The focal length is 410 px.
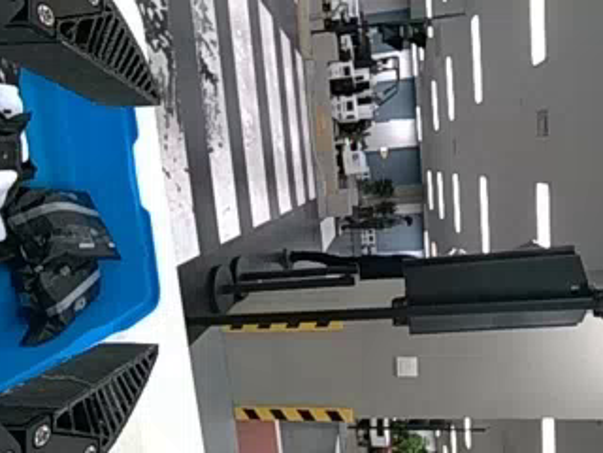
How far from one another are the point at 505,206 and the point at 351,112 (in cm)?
470.2

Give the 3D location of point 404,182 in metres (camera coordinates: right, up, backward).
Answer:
(2.459, 1.061, -9.704)

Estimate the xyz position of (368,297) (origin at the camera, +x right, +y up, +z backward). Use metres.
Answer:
(0.457, -0.482, -2.773)

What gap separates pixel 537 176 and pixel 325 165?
377.7 cm

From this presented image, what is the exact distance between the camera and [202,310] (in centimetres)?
245.1

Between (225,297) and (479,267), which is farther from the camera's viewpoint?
(225,297)

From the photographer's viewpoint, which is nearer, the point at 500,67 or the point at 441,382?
the point at 441,382

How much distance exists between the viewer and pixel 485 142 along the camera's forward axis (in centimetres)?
598.5

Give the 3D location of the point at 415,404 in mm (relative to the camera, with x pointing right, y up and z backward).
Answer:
(703, -1099, -2491)

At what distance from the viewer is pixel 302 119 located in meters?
6.023

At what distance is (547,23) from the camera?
3.651 m

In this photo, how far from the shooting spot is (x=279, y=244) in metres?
4.276

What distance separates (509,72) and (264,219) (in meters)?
3.452

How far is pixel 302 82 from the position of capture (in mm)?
6210

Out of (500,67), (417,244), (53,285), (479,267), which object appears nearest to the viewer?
(53,285)

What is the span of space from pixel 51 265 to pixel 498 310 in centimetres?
162.4

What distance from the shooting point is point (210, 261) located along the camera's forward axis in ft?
8.506

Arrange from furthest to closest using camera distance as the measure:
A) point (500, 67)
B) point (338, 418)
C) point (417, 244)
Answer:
point (417, 244) → point (500, 67) → point (338, 418)

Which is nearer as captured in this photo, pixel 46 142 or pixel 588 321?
pixel 46 142

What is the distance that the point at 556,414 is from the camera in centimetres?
233.1

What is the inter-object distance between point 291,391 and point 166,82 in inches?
79.24

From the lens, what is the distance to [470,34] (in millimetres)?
6361

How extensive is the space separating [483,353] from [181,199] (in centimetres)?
195.9
